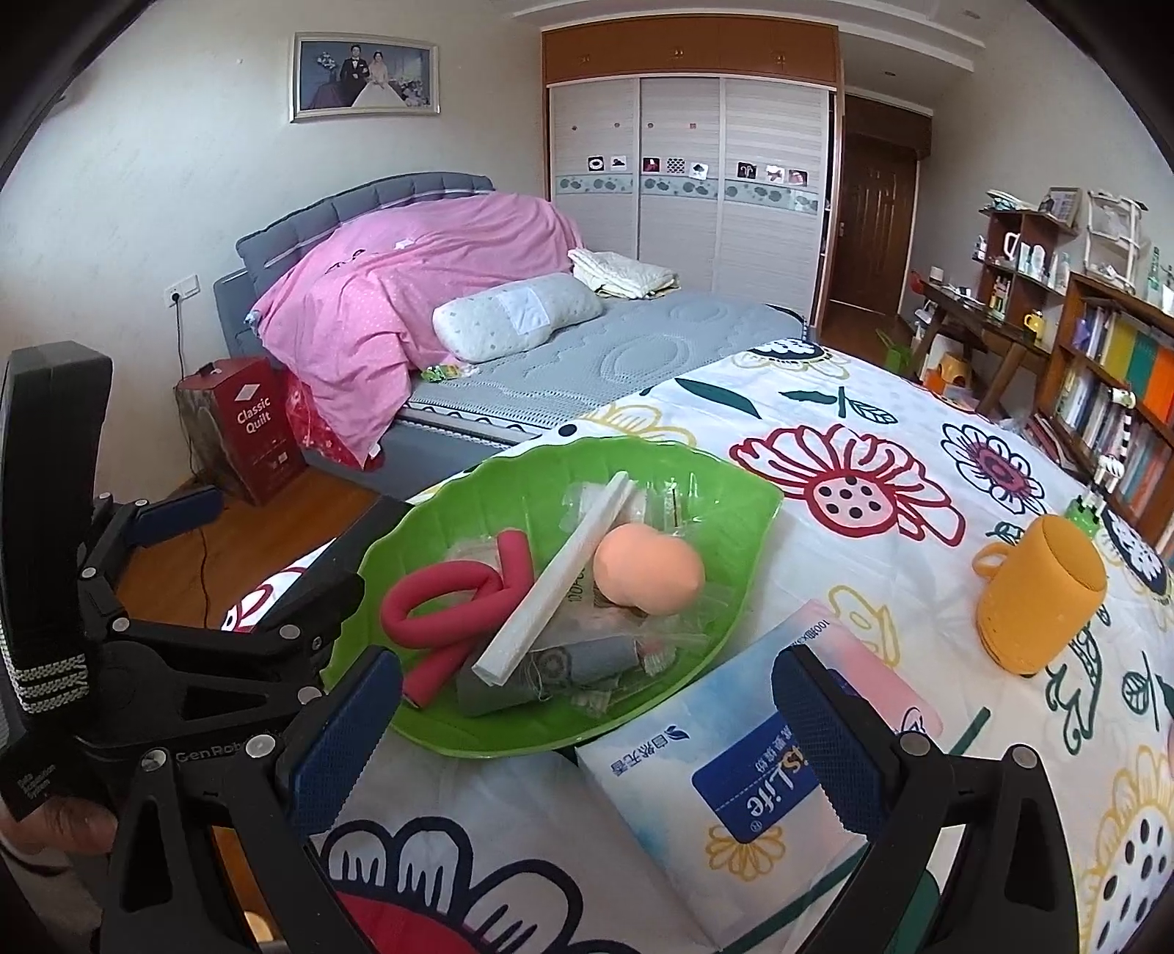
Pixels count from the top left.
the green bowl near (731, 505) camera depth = 25 centimeters
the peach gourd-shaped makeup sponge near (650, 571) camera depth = 18 centimeters
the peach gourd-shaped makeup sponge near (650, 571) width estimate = 3 centimeters
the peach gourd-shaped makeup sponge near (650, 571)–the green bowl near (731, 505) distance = 10 centimeters
